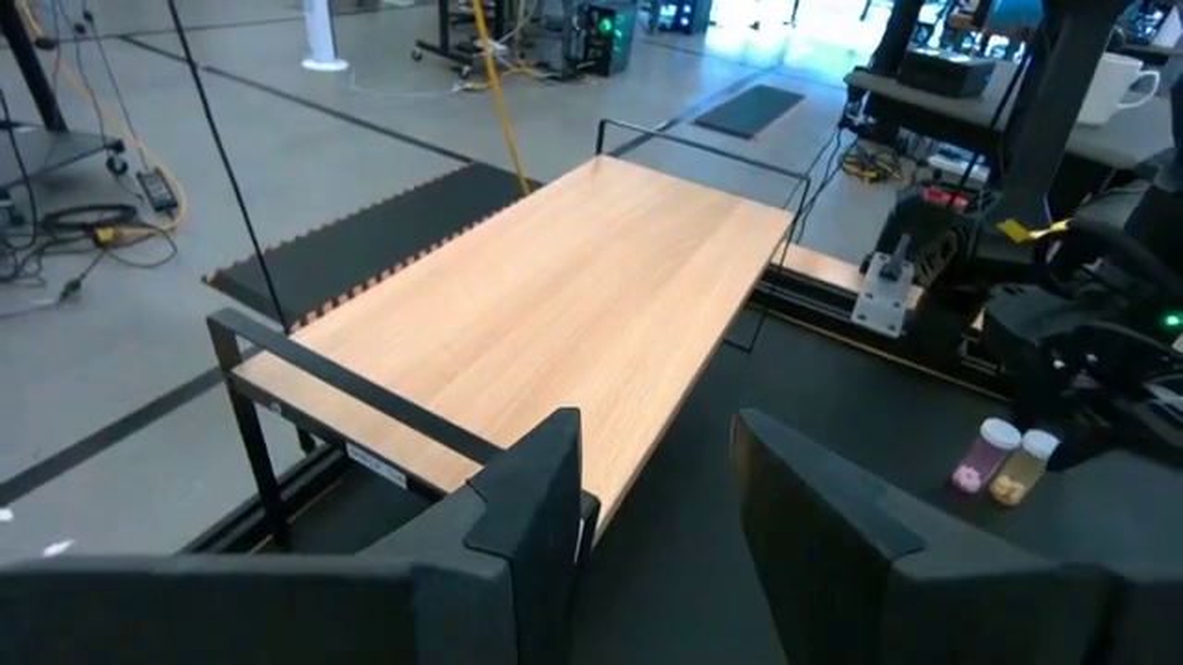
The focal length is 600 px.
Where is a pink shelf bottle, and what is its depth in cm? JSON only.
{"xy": [995, 442], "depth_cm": 45.4}
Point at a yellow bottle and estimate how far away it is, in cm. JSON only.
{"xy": [1024, 468], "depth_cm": 46.6}
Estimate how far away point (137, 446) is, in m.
1.467
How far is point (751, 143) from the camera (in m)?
3.679
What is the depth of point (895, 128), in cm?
104.2
